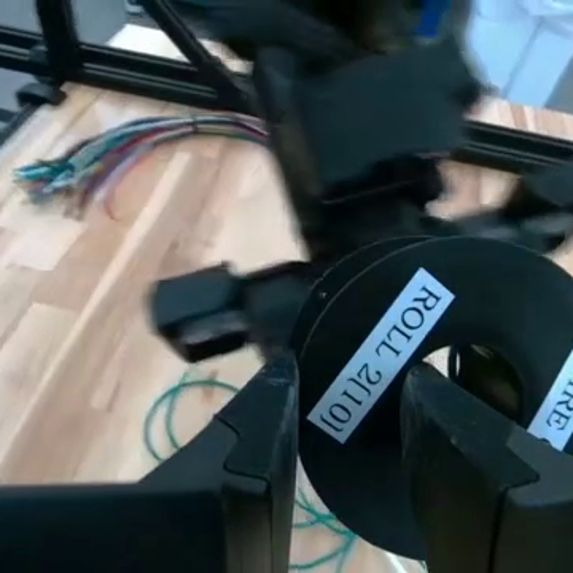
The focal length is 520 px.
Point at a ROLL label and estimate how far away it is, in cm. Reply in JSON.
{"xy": [363, 381], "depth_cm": 10.4}
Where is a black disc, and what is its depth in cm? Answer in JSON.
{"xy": [522, 311], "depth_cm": 10.9}
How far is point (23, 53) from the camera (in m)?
0.674
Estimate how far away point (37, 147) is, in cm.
58.1
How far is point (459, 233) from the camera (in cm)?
20.3
